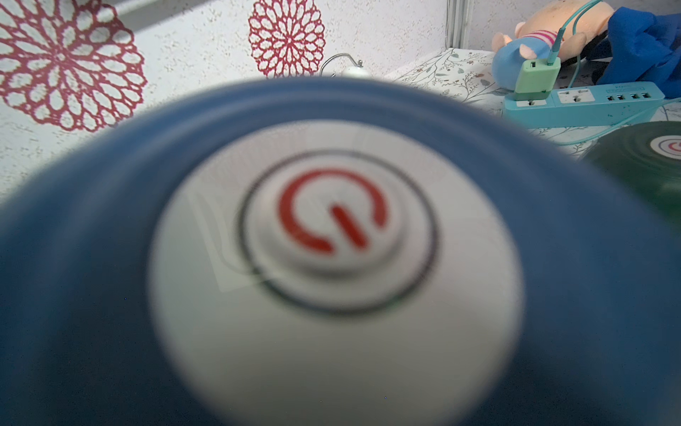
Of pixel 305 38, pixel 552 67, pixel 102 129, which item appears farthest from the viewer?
pixel 305 38

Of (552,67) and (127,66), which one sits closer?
(552,67)

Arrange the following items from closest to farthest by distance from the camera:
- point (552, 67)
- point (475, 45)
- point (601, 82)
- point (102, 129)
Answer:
1. point (552, 67)
2. point (601, 82)
3. point (102, 129)
4. point (475, 45)

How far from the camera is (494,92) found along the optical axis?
43.2cm

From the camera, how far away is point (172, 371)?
9.2cm

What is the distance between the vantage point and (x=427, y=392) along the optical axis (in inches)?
3.35

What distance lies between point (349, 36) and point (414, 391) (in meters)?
0.611

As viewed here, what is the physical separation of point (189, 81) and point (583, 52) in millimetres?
650

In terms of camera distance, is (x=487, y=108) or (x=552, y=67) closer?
(x=552, y=67)

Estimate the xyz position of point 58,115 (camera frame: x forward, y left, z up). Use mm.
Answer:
(377, 421, 142)

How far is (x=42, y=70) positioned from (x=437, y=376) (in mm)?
577

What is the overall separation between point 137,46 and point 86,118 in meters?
0.140

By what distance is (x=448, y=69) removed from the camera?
53.8cm

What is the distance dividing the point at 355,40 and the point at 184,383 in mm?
631

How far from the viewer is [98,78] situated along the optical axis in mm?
377

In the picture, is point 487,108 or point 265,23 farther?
point 265,23

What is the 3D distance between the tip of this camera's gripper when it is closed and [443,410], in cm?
4.5

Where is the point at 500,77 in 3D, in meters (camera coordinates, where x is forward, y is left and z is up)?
(0.419, -0.312, 0.221)

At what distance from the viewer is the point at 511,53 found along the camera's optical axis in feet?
1.288

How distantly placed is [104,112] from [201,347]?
19.09 inches

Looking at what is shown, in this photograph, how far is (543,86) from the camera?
334mm

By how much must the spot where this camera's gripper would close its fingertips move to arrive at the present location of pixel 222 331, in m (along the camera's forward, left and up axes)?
(0.007, 0.043, 0.002)

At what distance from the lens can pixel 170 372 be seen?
92 mm

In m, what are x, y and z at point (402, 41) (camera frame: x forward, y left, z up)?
(0.590, -0.195, 0.394)

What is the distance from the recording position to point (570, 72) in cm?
39.7

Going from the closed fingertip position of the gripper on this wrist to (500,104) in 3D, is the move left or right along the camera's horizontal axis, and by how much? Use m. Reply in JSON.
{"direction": "right", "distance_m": 0.302}
